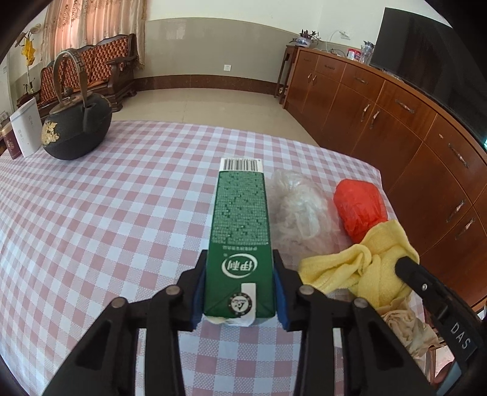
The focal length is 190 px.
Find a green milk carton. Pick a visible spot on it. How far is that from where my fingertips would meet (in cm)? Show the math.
Where the fingertips would meet: pixel (237, 255), depth ≈ 13.1 cm
Green milk carton: pixel (239, 286), depth ≈ 9.1 cm
Forward = object depth - fingertip depth = 9.1 - 13.1 = -4.0 cm
Right of the fingertips ≈ 0.1 cm
Down from the fingertips ≈ 0.7 cm
Distance = sqrt(forward^2 + right^2 + down^2) = sqrt((-4.0)^2 + 0.1^2 + 0.7^2) = 4.1 cm
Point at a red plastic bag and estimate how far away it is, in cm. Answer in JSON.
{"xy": [359, 202], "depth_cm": 15.5}
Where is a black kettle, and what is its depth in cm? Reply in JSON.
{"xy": [92, 120], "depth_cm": 18.7}
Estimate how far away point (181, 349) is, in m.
0.103
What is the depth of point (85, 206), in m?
0.168
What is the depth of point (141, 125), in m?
0.301
